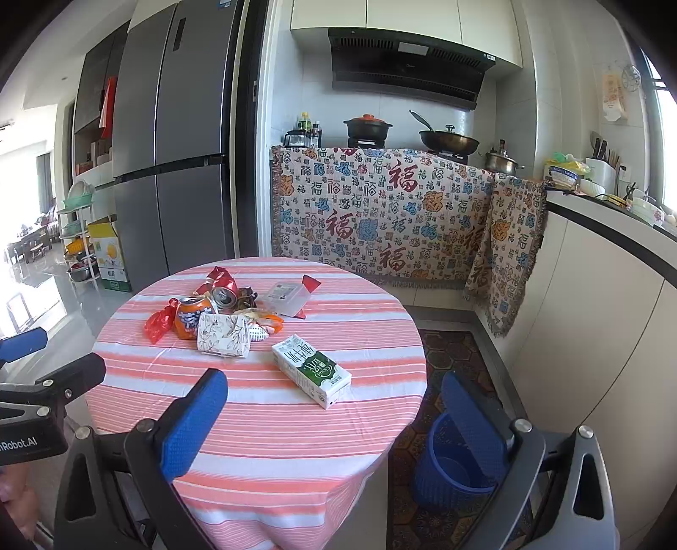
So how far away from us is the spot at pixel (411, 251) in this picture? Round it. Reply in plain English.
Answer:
Its depth is about 110 centimetres.
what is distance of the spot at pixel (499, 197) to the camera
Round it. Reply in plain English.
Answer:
Close to 87 centimetres.
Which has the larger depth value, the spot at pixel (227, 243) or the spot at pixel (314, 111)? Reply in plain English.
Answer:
That's the spot at pixel (314, 111).
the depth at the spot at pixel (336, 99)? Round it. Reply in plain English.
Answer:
Roughly 127 centimetres from the viewpoint.
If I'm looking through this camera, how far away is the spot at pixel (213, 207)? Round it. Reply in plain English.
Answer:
103 centimetres or so.
